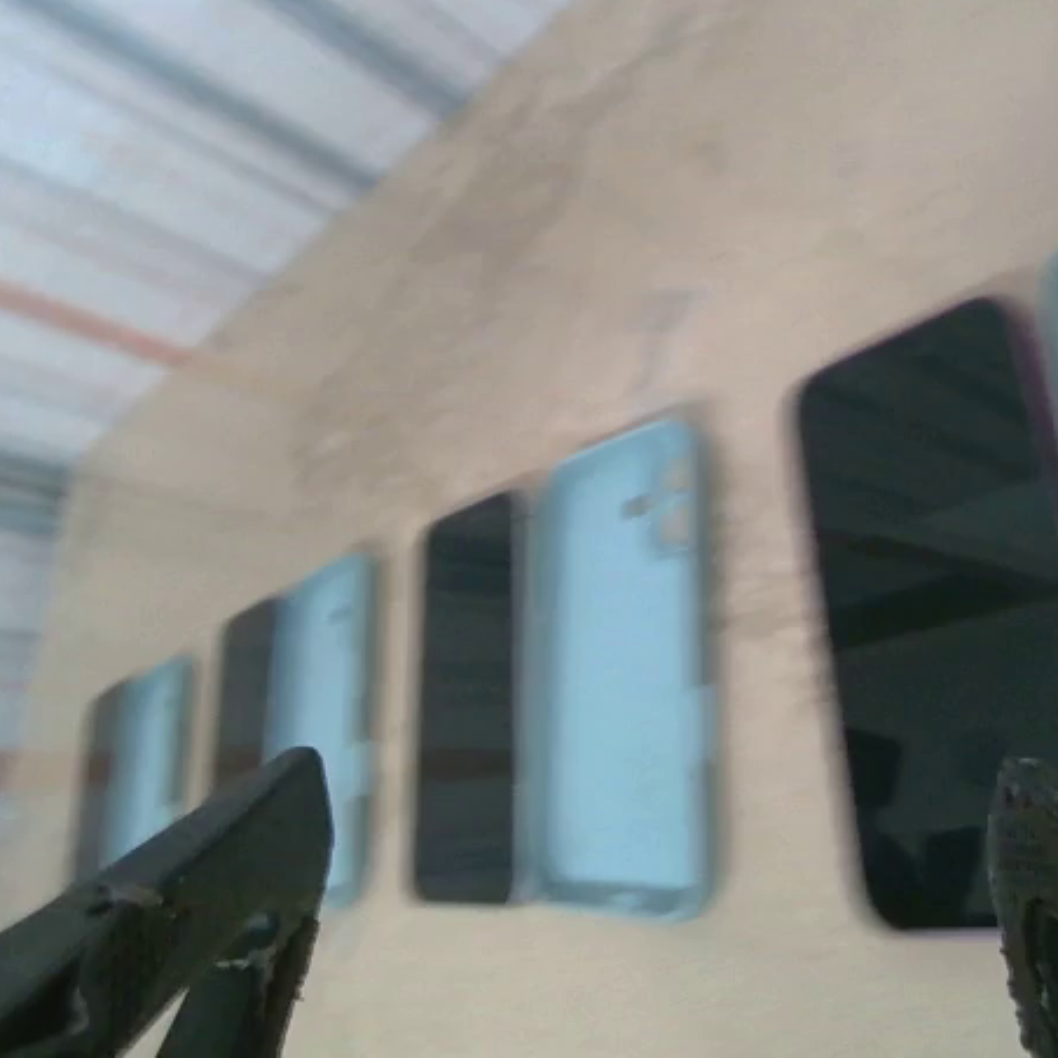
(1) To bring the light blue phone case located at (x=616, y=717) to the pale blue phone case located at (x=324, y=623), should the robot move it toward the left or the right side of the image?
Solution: Left
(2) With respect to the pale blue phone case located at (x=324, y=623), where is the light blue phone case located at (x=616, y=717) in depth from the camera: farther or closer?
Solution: Closer
